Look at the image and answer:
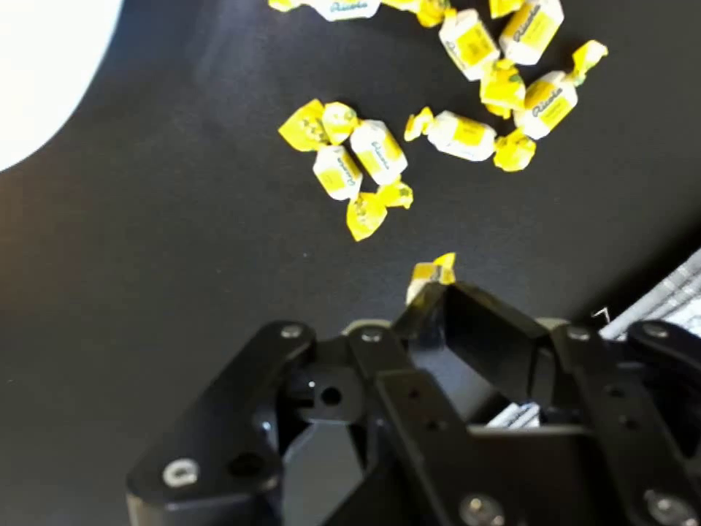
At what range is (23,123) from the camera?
0.166 metres

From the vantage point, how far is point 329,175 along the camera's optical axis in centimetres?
23.0

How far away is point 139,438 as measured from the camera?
0.343 m

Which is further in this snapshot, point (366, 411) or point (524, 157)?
point (524, 157)

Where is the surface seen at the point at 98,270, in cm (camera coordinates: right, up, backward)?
(-12.9, -0.4, -27.6)

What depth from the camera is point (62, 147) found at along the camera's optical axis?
0.242 metres

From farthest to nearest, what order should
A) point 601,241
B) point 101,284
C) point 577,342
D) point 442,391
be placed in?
point 101,284, point 601,241, point 577,342, point 442,391

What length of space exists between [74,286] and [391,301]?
0.166m

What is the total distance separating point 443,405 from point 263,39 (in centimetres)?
17.5

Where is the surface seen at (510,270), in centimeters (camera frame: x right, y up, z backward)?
(8.1, -0.4, -27.0)

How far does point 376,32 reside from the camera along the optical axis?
0.213m

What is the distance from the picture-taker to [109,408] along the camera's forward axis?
0.329m

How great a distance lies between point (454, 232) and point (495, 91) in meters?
0.074

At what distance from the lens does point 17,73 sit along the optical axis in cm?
19.3

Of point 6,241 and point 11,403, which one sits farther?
point 11,403

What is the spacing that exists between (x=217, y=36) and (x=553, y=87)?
5.29 inches

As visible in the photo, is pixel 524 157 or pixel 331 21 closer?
pixel 331 21

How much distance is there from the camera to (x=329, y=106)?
218 mm

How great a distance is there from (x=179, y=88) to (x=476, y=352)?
0.545ft

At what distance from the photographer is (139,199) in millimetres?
254

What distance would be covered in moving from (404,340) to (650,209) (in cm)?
18.2

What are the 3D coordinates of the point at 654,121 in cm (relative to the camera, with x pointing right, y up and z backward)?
(13.0, 6.0, -22.9)

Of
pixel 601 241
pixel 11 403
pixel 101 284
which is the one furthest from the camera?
pixel 11 403
